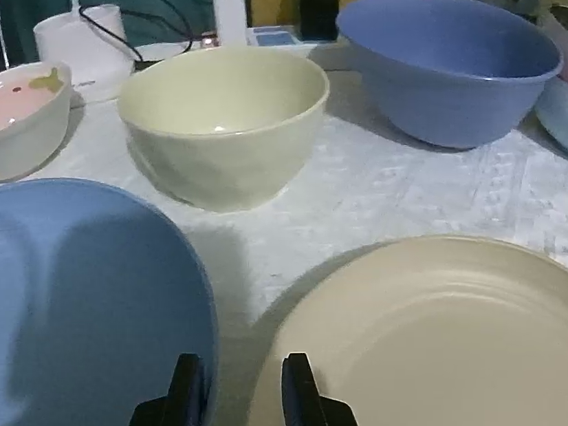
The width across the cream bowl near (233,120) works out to 9.8 cm.
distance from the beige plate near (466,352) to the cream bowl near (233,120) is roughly 21.1 cm
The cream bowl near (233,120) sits 28.8 cm from the camera.
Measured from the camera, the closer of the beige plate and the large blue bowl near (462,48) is the beige plate.
